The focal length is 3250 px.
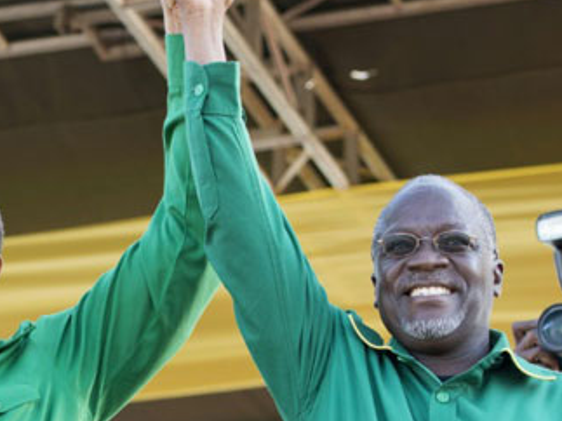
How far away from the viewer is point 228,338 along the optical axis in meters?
10.6

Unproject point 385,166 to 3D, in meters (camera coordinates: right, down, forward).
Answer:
(0.47, -0.20, 14.51)

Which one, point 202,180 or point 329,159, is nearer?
point 202,180

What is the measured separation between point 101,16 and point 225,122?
8.49 metres

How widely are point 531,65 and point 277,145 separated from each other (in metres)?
1.20

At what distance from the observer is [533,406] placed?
4791mm

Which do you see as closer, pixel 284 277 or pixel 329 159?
pixel 284 277

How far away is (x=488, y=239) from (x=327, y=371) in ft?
1.21

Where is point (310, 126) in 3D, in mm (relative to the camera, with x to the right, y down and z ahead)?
(125, -356, 13737)

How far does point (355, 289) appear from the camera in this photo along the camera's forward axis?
1020 centimetres

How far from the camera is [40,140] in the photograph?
14482 mm

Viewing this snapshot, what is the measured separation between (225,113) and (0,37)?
8825mm

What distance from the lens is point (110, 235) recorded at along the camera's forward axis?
36.8 ft

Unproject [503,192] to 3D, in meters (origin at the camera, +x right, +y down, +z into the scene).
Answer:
(0.70, -0.06, 10.29)

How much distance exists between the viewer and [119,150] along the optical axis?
14477 mm

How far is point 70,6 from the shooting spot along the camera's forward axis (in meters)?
13.3

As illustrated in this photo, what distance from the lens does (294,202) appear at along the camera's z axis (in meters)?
10.9

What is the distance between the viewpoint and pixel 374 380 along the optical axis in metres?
4.87

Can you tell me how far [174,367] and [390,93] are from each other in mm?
3521

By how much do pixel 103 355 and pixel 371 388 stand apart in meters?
0.60
